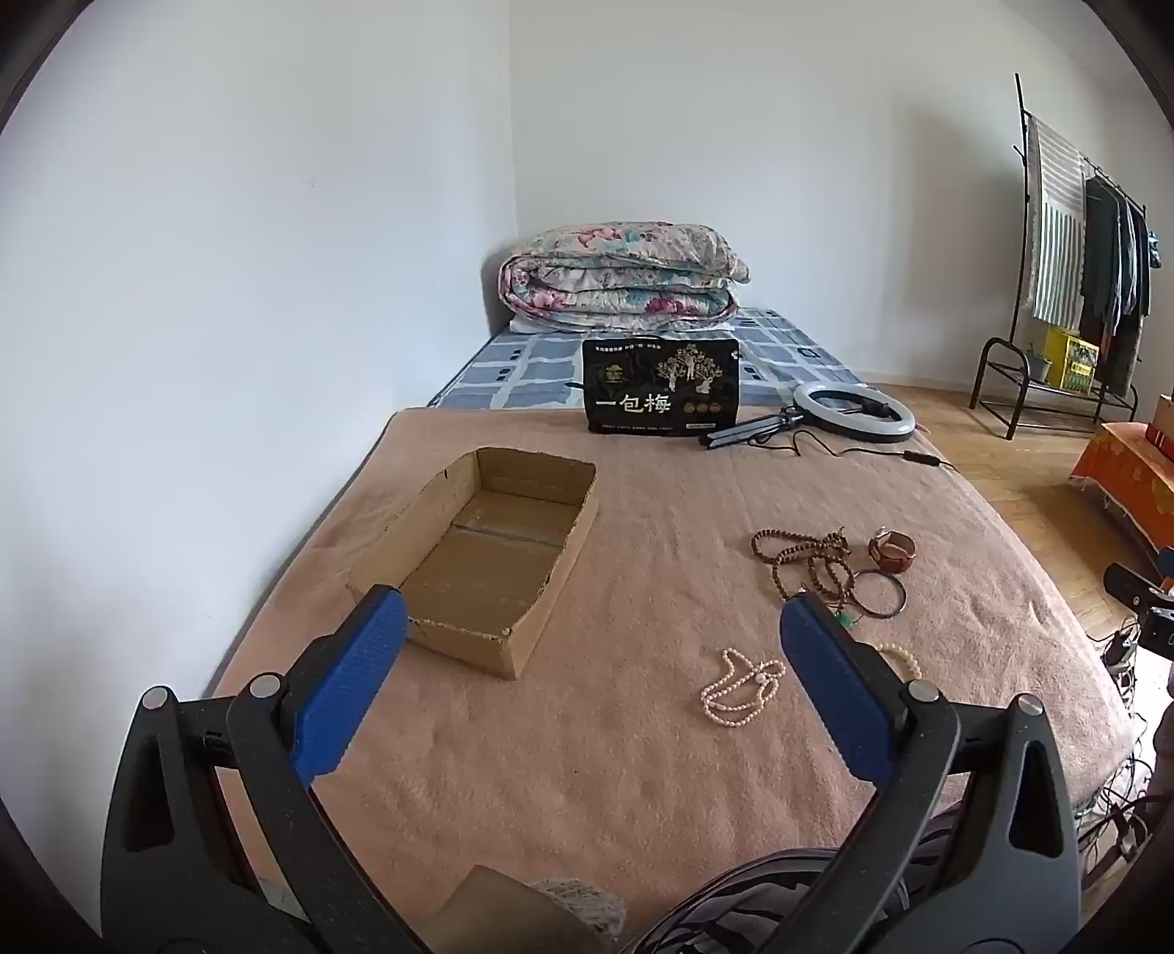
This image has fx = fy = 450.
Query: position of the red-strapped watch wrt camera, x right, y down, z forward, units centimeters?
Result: 34.4, 10.1, 42.3
